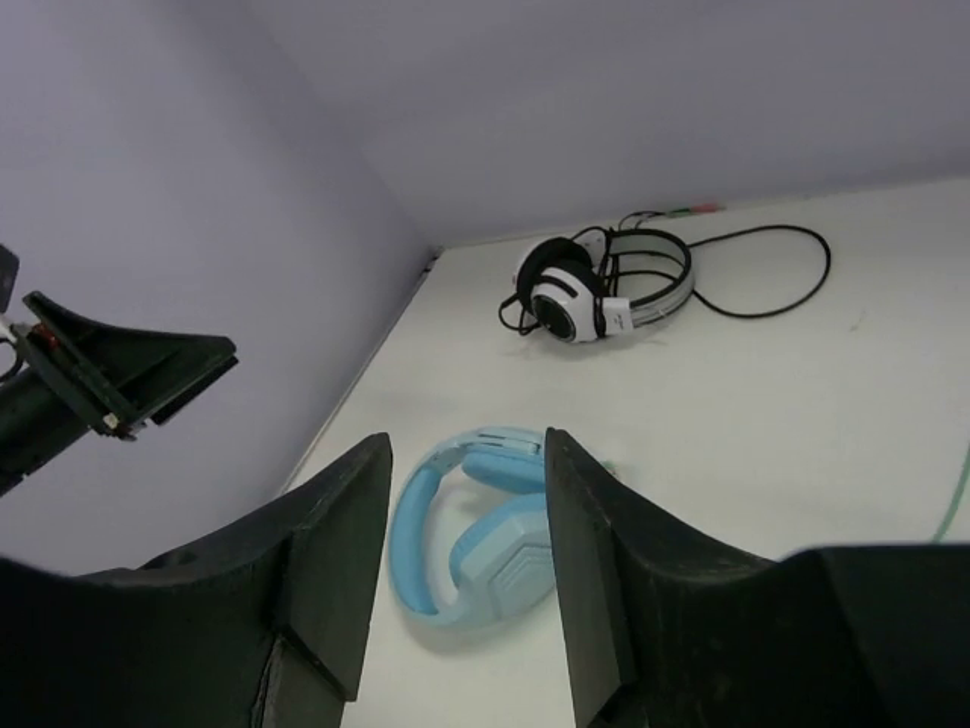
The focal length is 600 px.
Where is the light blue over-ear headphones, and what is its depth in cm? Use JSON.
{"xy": [500, 561], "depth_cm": 46.2}
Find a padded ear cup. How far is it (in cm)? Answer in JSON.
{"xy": [561, 249], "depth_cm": 69.7}
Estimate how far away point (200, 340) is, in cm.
41.4
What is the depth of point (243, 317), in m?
0.847
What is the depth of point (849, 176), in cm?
64.4
